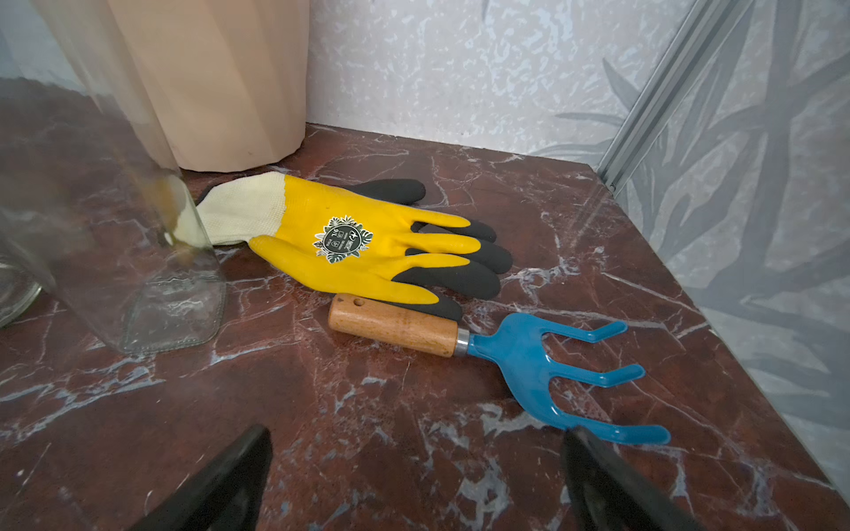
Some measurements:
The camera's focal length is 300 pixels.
Give the fingertip-relative position of the ribbed beige pot @ [206, 83], gripper frame. Report lengths in meters. Left by 0.161m, up by 0.104m, forward by 0.196m.
Give the fingertip-relative position of the glove @ [368, 240], gripper frame. Report lengths in meters. Left by 0.038m, up by 0.003m, forward by 0.152m.
if the hand moves 0.12m straight ahead, does it still fall short of the rake @ [529, 358] Nope.
